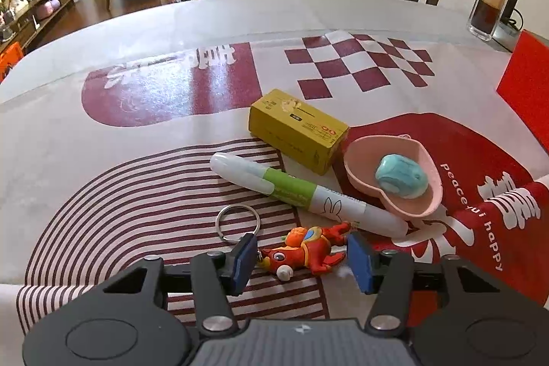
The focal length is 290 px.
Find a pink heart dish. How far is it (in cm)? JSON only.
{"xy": [363, 155], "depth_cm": 20.7}
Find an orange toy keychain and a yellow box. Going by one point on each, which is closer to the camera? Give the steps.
Orange toy keychain: pixel (308, 246), depth ~ 15.3 cm
Yellow box: pixel (291, 126), depth ~ 20.0 cm
Comparison: 15.3 < 20.0
Closer to the camera: orange toy keychain
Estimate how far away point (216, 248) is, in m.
0.170
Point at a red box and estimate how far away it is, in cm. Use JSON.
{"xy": [526, 84], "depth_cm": 27.8}
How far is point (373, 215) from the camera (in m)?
0.179
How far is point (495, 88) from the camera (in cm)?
33.9
